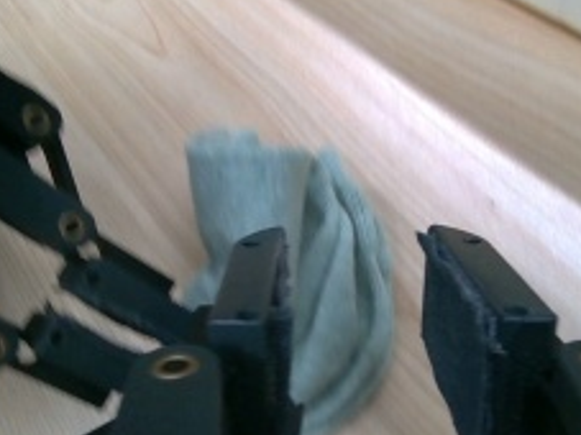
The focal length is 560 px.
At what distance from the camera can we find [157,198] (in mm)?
193

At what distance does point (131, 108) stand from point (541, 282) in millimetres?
156

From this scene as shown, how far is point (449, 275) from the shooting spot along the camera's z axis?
0.085 meters

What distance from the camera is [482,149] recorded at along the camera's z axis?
16.4 centimetres

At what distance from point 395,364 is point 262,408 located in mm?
86

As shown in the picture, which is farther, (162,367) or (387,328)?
(387,328)

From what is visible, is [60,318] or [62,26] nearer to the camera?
[60,318]

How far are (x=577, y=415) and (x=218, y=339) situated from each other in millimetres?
42

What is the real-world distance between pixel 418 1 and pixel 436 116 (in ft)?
0.159

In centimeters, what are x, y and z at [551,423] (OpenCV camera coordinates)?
(3.3, 2.6, 6.7)

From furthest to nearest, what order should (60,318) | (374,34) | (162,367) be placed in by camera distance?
(374,34) → (60,318) → (162,367)

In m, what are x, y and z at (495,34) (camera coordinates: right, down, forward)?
(0.066, -0.059, 0.179)

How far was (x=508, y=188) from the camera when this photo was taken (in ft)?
0.514

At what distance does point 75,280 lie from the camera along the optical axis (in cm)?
12.0

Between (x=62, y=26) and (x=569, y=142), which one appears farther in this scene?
(x=62, y=26)

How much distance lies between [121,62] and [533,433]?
8.10 inches

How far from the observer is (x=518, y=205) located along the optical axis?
0.505ft

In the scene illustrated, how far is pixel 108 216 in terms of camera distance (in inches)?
7.75

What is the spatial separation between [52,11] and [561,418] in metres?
0.263

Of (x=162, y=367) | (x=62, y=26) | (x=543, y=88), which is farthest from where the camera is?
(x=62, y=26)

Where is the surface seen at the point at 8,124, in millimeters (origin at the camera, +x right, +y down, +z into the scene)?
(-55, -18, 110)

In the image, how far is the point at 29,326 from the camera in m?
0.113

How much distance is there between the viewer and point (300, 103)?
0.191 metres
